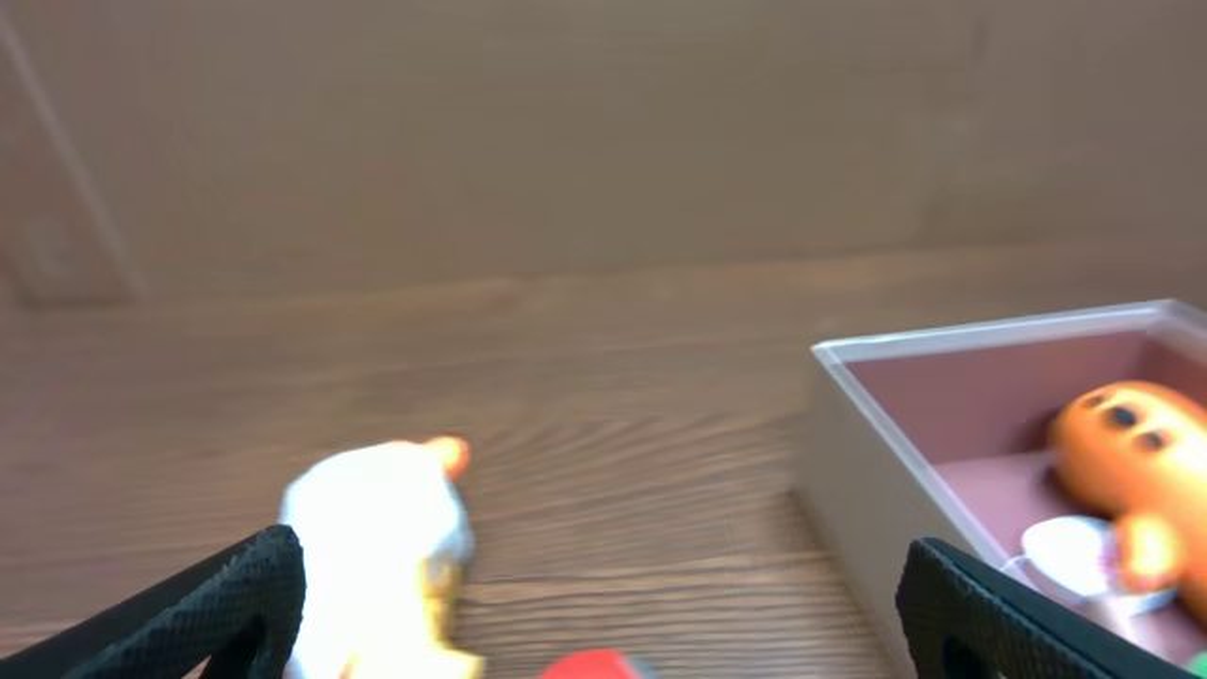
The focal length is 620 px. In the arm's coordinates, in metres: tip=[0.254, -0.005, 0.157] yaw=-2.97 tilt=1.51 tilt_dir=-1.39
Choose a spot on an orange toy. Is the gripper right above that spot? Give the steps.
Orange toy: at (1128, 432)
Spot straight below the gripper: below the picture
Gap right in the picture ≈ 0.237 m
Gap up in the picture ≈ 0.157 m
Picture right, in the arm's axes = (cos(yaw), sin(yaw)) = (cos(-2.97), sin(-2.97)) = (-0.985, -0.171)
Picture up, in the arm's axes = (-sin(yaw), cos(yaw)) = (0.171, -0.985)
Move = gap right × picture right + gap up × picture up = 0.237 × (-0.985, -0.171) + 0.157 × (0.171, -0.985) = (-0.207, -0.195) m
Goal = tip + move = (0.254, -0.005) + (-0.207, -0.195) = (0.047, -0.200) m
Distance to move = √((-0.207)² + (-0.195)²) = 0.284 m
Lined up (within 0.02 m)? 0.284 ≥ 0.02, so no
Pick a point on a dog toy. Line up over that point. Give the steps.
Dog toy: at (370, 508)
Spot straight below the gripper: below the picture
Gap right in the picture ≈ -0.101 m
Gap up in the picture ≈ 0.117 m
Picture right, in the arm's axes = (cos(yaw), sin(yaw)) = (cos(-2.97), sin(-2.97)) = (-0.985, -0.171)
Picture up, in the arm's axes = (-sin(yaw), cos(yaw)) = (0.171, -0.985)
Move = gap right × picture right + gap up × picture up = -0.101 × (-0.985, -0.171) + 0.117 × (0.171, -0.985) = (0.119, -0.098) m
Goal = tip + move = (0.254, -0.005) + (0.119, -0.098) = (0.373, -0.103) m
Distance to move = √(0.119² + (-0.098)²) = 0.154 m
Lined up before the move (within 0.02 m)? 0.154 ≥ 0.02, so no
